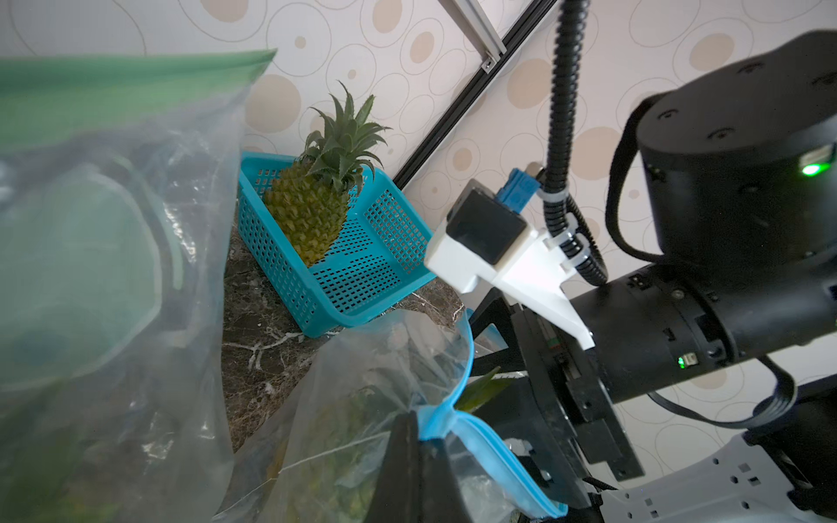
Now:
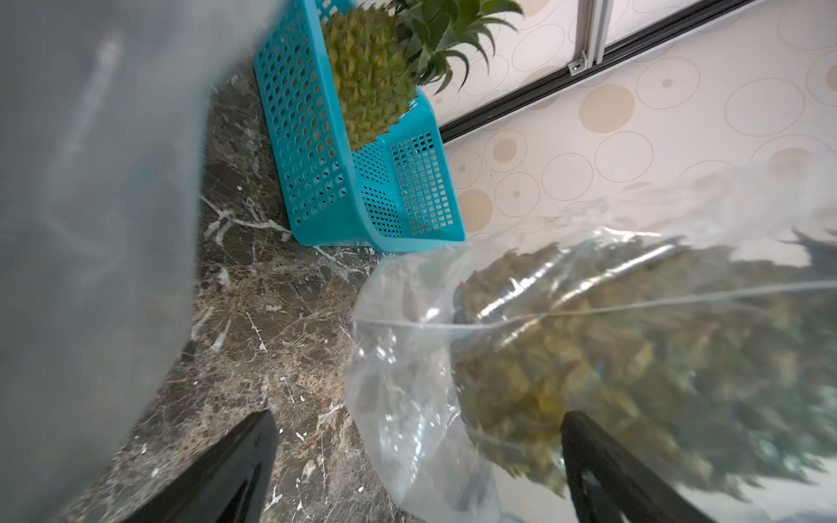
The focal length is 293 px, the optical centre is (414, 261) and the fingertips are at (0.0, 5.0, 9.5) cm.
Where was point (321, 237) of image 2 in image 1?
[321, 331]
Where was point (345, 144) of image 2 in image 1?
[304, 274]
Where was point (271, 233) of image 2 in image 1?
[290, 341]
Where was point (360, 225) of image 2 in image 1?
[335, 320]
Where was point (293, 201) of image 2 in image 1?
[295, 313]
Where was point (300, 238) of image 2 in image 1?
[310, 335]
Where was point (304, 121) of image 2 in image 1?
[280, 263]
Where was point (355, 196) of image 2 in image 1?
[323, 304]
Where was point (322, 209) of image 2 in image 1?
[312, 315]
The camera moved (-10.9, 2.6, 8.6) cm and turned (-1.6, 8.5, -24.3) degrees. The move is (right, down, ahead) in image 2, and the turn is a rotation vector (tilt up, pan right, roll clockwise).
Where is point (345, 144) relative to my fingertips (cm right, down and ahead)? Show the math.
Same point in image 1: (304, 274)
Lens distortion: small
Corrected for the turn = (304, 274) rotated by (1.6, -8.5, 24.3) degrees = (259, 207)
Parallax in x = 259 − 345 = -86 px
Pixels from centre = 259 − 414 = -155 px
Depth = (focal length × move right − pixels from centre × move ahead) / parallax = (293 × (-10.9) − (-155) × 8.6) / (-86) = (-3193.7 − (-1333)) / (-86) = -1860.7 / (-86) = 21.6 cm
Right of the camera ≈ -5.1 cm
Down from the camera ≈ -8.0 cm
From the fingertips = (right, down, depth) − fingertips = (-5.1, -8.0, 21.6) − (0.0, 5.0, 9.5) = (-5.1, -13.0, 12.1) cm
Is that point where the fingertips would close? no
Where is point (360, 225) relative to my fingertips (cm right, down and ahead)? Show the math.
Same point in image 1: (335, 320)
Lens distortion: small
Corrected for the turn = (335, 320) rotated by (1.6, -8.5, 24.3) degrees = (271, 266)
Parallax in x = 271 − 360 = -89 px
Pixels from centre = 271 − 414 = -143 px
Depth = (focal length × move right − pixels from centre × move ahead) / parallax = (293 × (-10.9) − (-143) × 8.6) / (-89) = (-3193.7 − (-1229.8)) / (-89) = -1963.9 / (-89) = 22.1 cm
Right of the camera ≈ -4.1 cm
Down from the camera ≈ -2.5 cm
From the fingertips = (right, down, depth) − fingertips = (-4.1, -2.5, 22.1) − (0.0, 5.0, 9.5) = (-4.1, -7.5, 12.6) cm
Is that point where the fingertips would close? no
